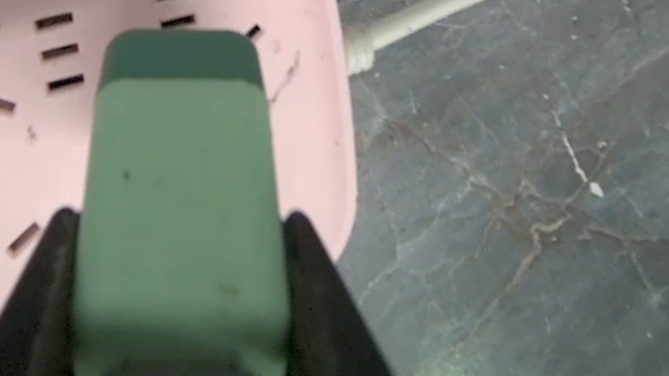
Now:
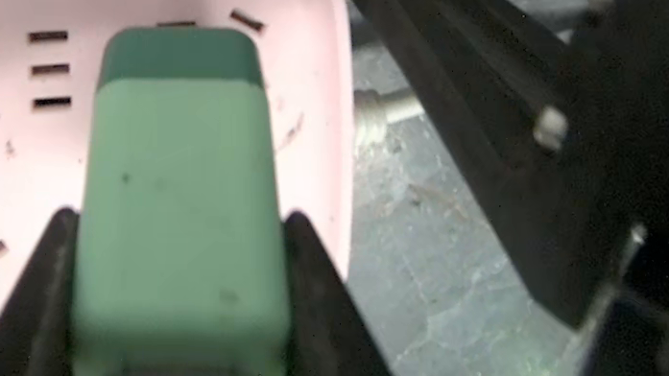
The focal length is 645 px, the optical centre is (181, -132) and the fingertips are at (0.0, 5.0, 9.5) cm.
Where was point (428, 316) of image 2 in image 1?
[398, 244]
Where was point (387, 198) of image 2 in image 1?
[365, 132]
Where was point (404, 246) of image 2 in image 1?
[379, 178]
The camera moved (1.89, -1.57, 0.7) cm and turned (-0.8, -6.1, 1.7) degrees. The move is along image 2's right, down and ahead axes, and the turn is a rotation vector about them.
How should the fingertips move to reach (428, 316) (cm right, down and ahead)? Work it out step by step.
Match in image 1: (398, 244)
Lens distortion: small
With the camera's turn undone = (398, 244) rotated by (0.8, 6.1, -1.7) degrees = (487, 240)
Disparity in y = 240 - 316 = -76 px
Pixels from centre = 240 - (-132) = 372 px
Depth = (focal length * move down - pixels from centre * move ahead) / disparity = (645 * (-1.57) - 372 * 0.7) / (-76) = (-1012.65 - 260.4) / (-76) = -1273.05 / (-76) = 16.8 cm
Right of the camera: about 6.4 cm
Down from the camera: about 11.0 cm
Offset = (right, down, depth) - fingertips = (6.4, 11.0, 16.8) - (0.0, 5.0, 9.5) = (6.4, 6.0, 7.3) cm
Is that point where the fingertips would close? no
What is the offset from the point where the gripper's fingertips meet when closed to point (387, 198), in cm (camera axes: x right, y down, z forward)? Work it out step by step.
Match in image 1: (365, 132)
Lens distortion: small
With the camera's turn undone = (365, 132) rotated by (0.8, 6.1, -1.7) degrees = (449, 125)
Disparity in y = 125 - 198 = -73 px
Pixels from centre = 125 - (-132) = 257 px
Depth = (focal length * move down - pixels from centre * move ahead) / disparity = (645 * (-1.57) - 257 * 0.7) / (-73) = (-1012.65 - 179.9) / (-73) = -1192.55 / (-73) = 16.3 cm
Right of the camera: about 5.2 cm
Down from the camera: about 7.8 cm
Offset = (right, down, depth) - fingertips = (5.2, 7.8, 16.3) - (0.0, 5.0, 9.5) = (5.2, 2.8, 6.8) cm
Is that point where the fingertips would close? no
